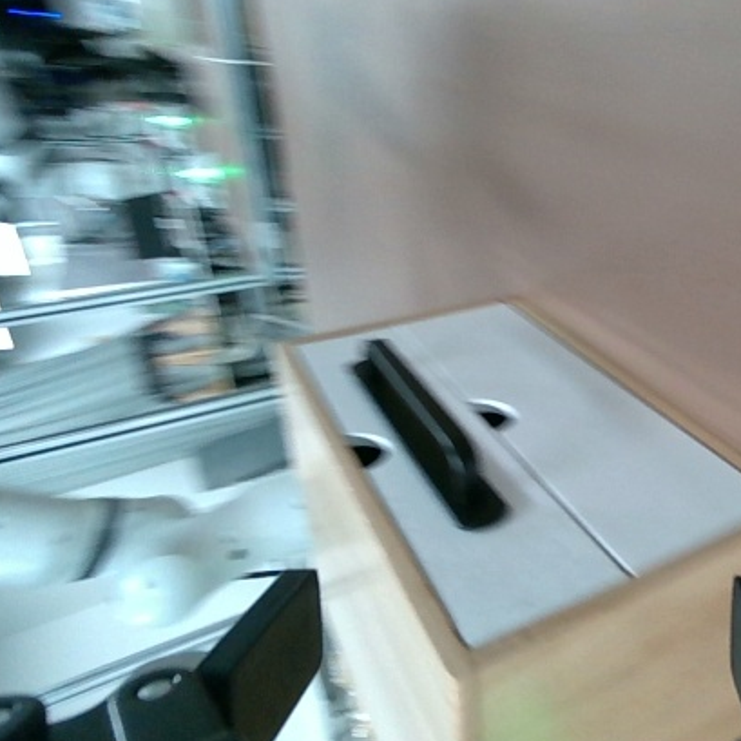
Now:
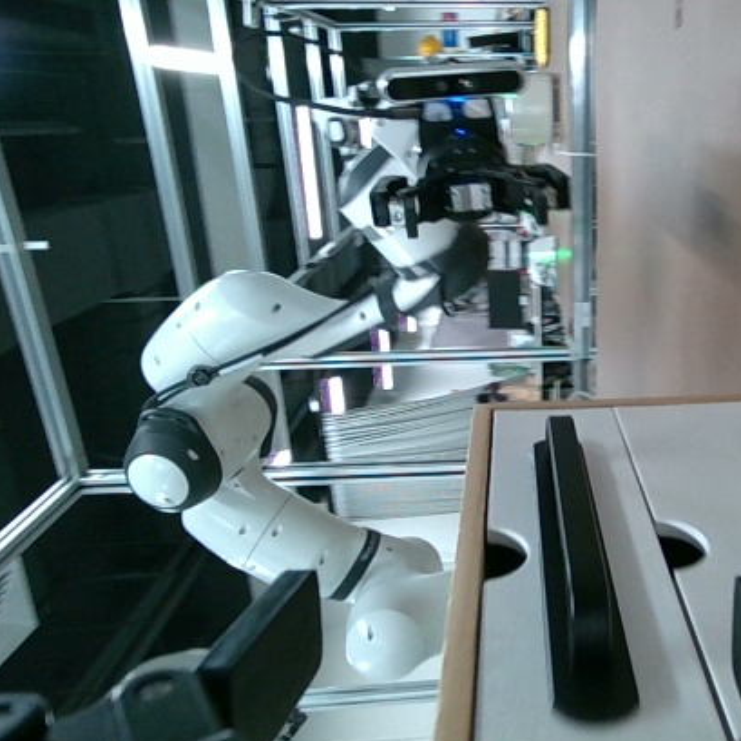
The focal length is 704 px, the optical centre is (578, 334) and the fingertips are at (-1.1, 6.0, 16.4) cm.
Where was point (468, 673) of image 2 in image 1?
[388, 526]
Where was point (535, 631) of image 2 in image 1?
[422, 491]
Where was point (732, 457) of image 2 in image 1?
[503, 347]
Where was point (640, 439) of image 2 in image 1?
[433, 346]
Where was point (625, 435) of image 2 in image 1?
[421, 345]
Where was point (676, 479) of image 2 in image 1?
[472, 370]
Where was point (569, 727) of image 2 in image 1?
[476, 532]
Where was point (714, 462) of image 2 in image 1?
[494, 354]
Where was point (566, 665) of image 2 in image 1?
[458, 501]
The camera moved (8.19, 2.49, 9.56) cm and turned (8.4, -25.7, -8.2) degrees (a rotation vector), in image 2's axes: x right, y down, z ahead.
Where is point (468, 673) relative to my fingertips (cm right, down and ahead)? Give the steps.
Match in image 1: (388, 526)
Lens distortion: small
Without the rotation = (388, 526) rotated by (-8.4, 25.7, 8.2) degrees = (674, 629)
Disparity in x = 674 - 468 = 206 px
Pixels from centre = 674 - 578 = 96 px
Depth = (focal length · move right - pixels from centre · move ahead) / disparity = (704 · 8.19 - 96 · 9.56) / 206 = (5765.76 - 917.76) / 206 = 4848 / 206 = 23.5 cm
Right of the camera = (x - centre x) · depth / focal length = (468 - 578) · 23.5 / 704 = -3.7 cm
Down from the camera = (y - centre y) · depth / focal length = (673 - 334) · 23.5 / 704 = 11.3 cm
From the fingertips = (right, down, depth) - fingertips = (-3.7, 11.3, 23.5) - (-1.1, 6.0, 16.4) = (-2.6, 5.3, 7.1) cm
Would the fingertips close on that exact spot? no
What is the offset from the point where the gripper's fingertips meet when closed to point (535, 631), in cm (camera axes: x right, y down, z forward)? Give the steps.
Match in image 1: (422, 491)
Lens distortion: small
Without the rotation = (422, 491) rotated by (-8.4, 25.7, 8.2) degrees = (713, 602)
Disparity in x = 713 - 535 = 178 px
Pixels from centre = 713 - 578 = 135 px
Depth = (focal length · move right - pixels from centre · move ahead) / disparity = (704 · 8.19 - 135 · 9.56) / 178 = (5765.76 - 1290.6) / 178 = 4475.16 / 178 = 25.1 cm
Right of the camera = (x - centre x) · depth / focal length = (535 - 578) · 25.1 / 704 = -1.5 cm
Down from the camera = (y - centre y) · depth / focal length = (631 - 334) · 25.1 / 704 = 10.6 cm
From the fingertips = (right, down, depth) - fingertips = (-1.5, 10.6, 25.1) - (-1.1, 6.0, 16.4) = (-0.4, 4.6, 8.7) cm
Would the fingertips close on that exact spot? no
